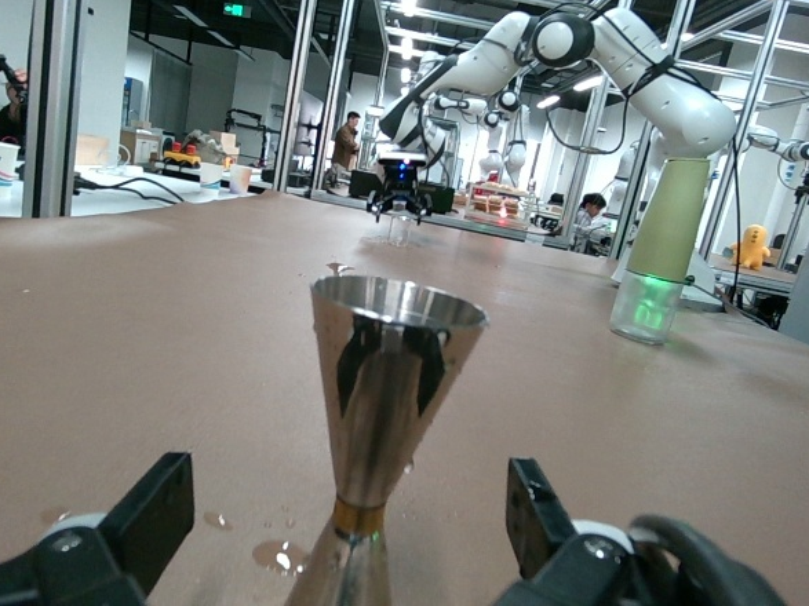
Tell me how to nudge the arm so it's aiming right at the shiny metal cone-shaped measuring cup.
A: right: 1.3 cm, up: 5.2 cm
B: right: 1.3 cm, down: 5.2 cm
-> A
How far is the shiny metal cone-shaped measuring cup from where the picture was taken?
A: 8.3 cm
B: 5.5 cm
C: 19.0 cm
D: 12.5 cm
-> D
